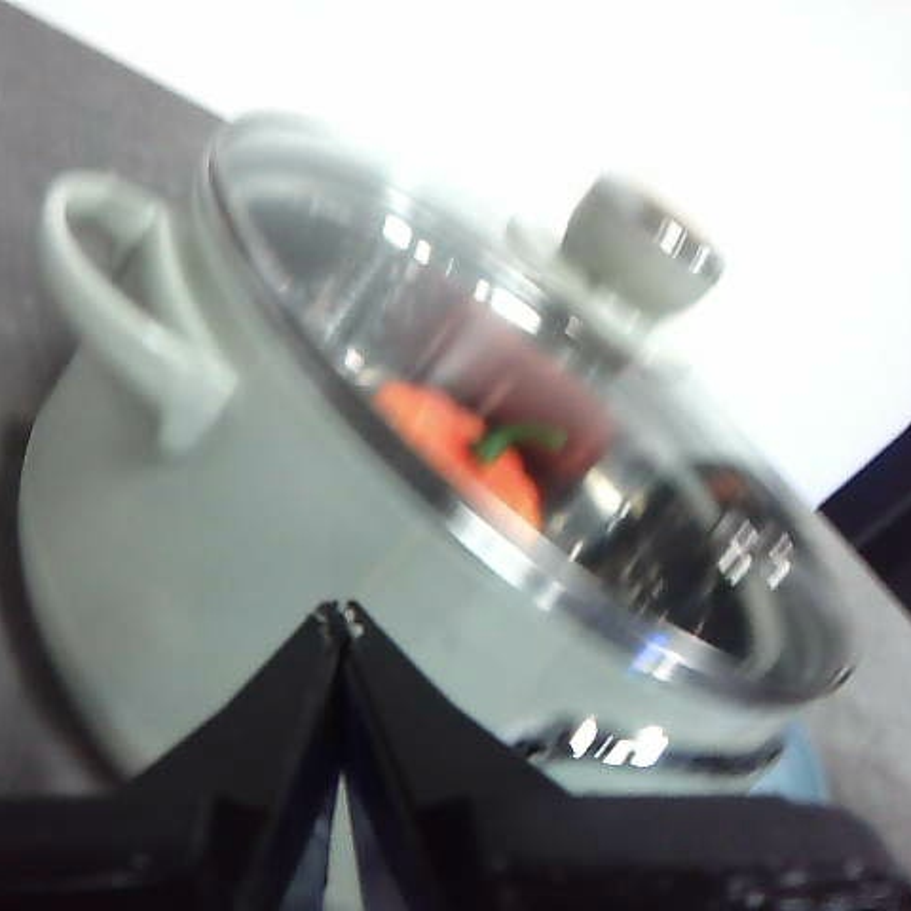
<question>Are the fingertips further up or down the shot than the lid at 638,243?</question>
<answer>down</answer>
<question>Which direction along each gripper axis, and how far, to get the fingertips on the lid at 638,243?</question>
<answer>right 82 mm, up 44 mm and forward 126 mm</answer>
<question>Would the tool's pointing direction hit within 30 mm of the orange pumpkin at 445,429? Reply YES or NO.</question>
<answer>NO</answer>
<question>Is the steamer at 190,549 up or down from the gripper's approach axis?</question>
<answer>down</answer>
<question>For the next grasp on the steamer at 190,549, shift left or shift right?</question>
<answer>left</answer>
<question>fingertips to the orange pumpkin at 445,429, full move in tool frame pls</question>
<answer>right 40 mm, down 32 mm and forward 193 mm</answer>
